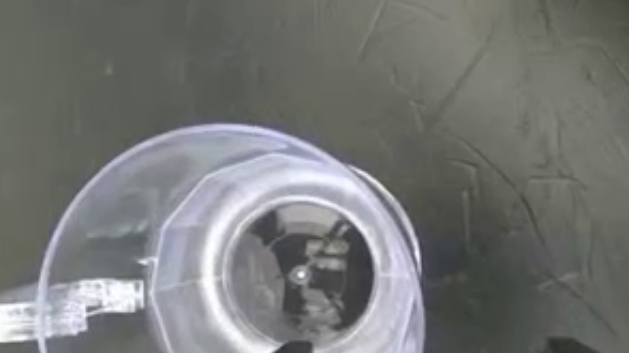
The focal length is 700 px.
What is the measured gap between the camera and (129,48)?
0.209m

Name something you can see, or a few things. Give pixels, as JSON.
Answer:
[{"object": "clear cup", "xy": [234, 302]}]

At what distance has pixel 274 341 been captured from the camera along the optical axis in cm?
14.0

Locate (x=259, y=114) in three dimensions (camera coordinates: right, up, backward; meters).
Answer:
(-0.015, 0.017, -0.201)

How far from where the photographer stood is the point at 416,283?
0.629 ft

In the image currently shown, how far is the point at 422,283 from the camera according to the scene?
7.55 inches

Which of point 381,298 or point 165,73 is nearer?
point 381,298

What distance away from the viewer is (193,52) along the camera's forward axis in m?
0.205

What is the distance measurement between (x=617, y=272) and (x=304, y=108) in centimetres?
9.7

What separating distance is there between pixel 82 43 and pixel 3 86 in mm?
28

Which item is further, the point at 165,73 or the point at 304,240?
the point at 165,73

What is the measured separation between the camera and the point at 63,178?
0.214 meters

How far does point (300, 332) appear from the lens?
13.8 centimetres

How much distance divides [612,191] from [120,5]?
14.8 centimetres

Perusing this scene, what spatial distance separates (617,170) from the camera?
18.2 centimetres

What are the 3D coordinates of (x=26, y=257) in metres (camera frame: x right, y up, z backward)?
(-0.087, -0.025, -0.216)

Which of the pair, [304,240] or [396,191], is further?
[396,191]

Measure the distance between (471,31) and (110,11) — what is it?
0.104 meters
